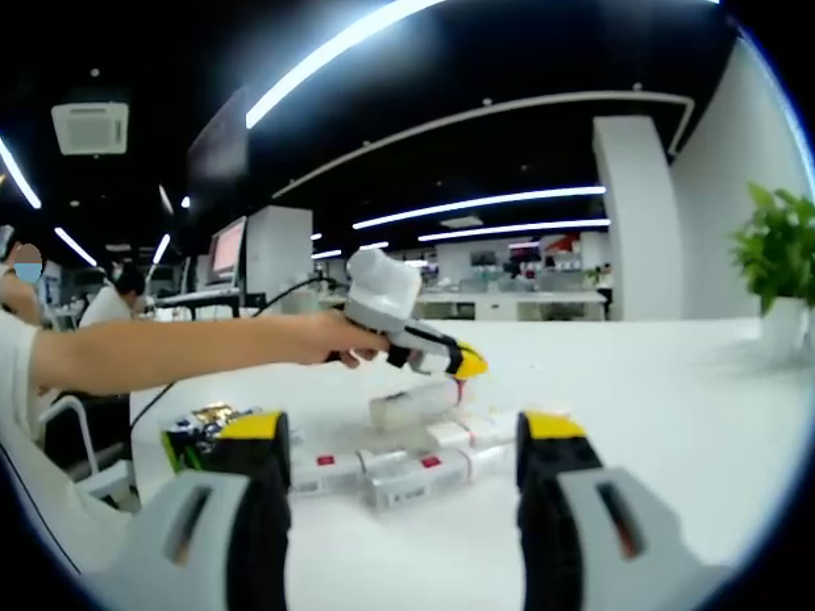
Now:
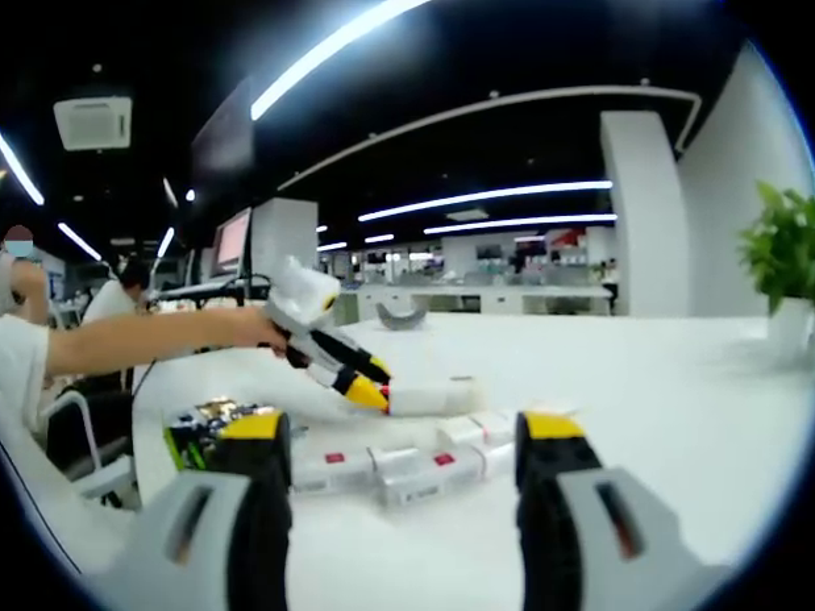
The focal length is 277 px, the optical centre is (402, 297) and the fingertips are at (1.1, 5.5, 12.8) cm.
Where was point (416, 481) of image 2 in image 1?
[404, 483]
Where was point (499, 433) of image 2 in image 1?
[486, 437]
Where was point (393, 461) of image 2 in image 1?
[381, 463]
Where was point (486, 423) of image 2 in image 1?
[473, 427]
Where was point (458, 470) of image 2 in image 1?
[444, 473]
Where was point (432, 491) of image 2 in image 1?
[418, 493]
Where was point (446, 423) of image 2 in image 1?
[434, 426]
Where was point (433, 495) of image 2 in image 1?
[420, 497]
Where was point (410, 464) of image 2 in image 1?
[398, 466]
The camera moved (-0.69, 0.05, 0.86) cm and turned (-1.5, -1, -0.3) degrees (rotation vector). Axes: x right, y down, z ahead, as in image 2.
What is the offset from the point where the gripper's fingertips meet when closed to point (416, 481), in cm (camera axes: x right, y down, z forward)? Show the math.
In image 1: (404, 483)
Lens distortion: too large to triangulate
Depth ≈ 16.4 cm
Right of the camera ≈ 1.0 cm
Down from the camera ≈ 13.0 cm
From the fingertips = (right, down, depth) − fingertips = (1.0, 13.0, 16.4) − (1.1, 5.5, 12.8) = (-0.1, 7.5, 3.6) cm
If I closed now, would that point be between the fingertips? no
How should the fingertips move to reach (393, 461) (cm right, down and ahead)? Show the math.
In image 1: (381, 463)
Lens distortion: too large to triangulate
Depth ≈ 19.1 cm
Right of the camera ≈ -0.8 cm
Down from the camera ≈ 13.0 cm
From the fingertips = (right, down, depth) − fingertips = (-0.8, 13.0, 19.1) − (1.1, 5.5, 12.8) = (-1.9, 7.5, 6.3) cm
If I closed now, would that point be between the fingertips? no
